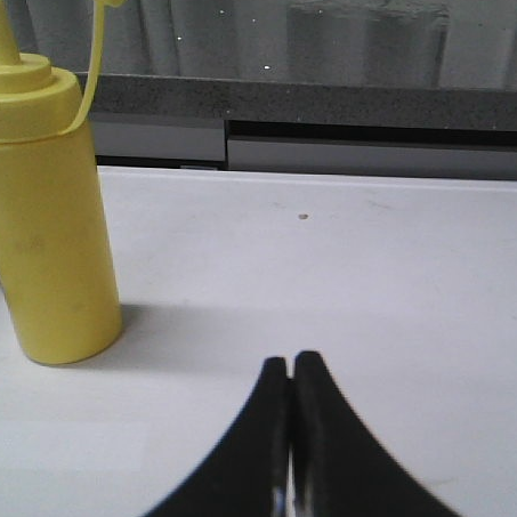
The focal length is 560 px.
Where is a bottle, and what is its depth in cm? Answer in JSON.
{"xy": [17, 107], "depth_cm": 25.6}
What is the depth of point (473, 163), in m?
0.574
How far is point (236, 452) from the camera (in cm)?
7.8
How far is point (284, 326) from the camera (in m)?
0.375
